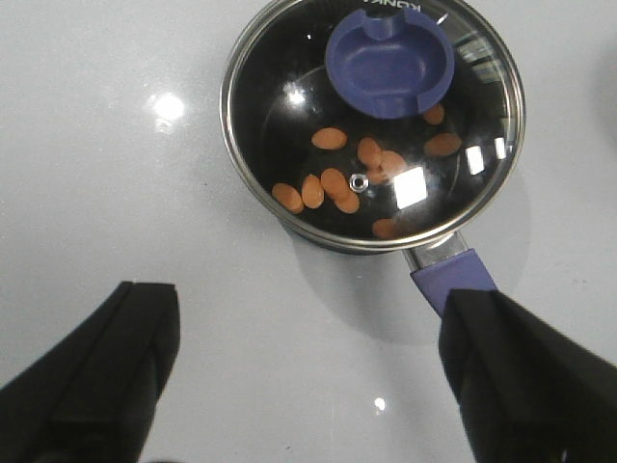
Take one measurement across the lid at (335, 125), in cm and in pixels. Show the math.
Real span ≈ 16.9 cm
Edge pixels: (223, 125), (523, 125)
Span in the image = 523 - 223 = 300 px
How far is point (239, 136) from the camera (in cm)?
27.1
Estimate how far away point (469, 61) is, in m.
0.286
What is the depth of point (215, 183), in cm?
35.3
